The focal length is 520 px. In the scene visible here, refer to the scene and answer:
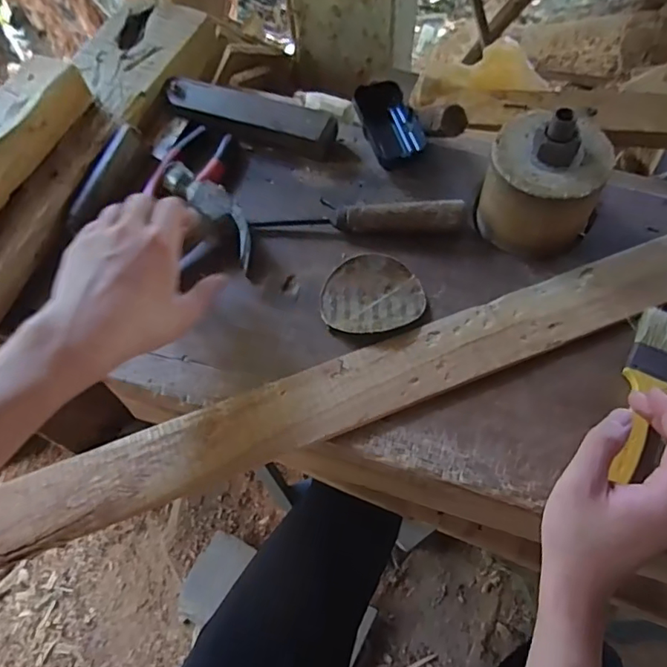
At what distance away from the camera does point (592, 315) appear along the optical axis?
0.441m

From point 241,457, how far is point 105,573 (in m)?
0.904

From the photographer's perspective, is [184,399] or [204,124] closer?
[184,399]

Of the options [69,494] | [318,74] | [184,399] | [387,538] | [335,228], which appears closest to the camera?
[69,494]

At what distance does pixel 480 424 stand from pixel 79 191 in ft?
1.401

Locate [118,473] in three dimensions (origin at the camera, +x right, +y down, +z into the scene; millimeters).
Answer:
(-166, 111, 403)

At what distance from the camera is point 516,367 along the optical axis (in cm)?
42.7

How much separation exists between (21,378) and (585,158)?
1.491 feet

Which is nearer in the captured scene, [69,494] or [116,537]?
[69,494]

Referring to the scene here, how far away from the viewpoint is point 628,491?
12.30 inches

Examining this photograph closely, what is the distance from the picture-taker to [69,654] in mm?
1009

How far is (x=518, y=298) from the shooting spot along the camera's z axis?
456mm

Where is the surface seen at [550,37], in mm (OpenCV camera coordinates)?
(849, -1127, 2135)

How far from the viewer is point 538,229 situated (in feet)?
1.464

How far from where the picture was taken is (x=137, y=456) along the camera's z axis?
40.8 cm

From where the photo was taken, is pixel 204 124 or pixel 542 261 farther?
pixel 204 124

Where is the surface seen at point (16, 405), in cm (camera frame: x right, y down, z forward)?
(-19.3, 4.7, 32.6)

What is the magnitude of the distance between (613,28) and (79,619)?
8.163ft

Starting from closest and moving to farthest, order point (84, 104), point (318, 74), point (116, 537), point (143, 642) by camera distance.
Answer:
point (84, 104) → point (318, 74) → point (143, 642) → point (116, 537)

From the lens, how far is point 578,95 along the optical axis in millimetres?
649

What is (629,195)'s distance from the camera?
0.514m

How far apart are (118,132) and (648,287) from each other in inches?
20.43

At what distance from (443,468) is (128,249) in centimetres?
27.9
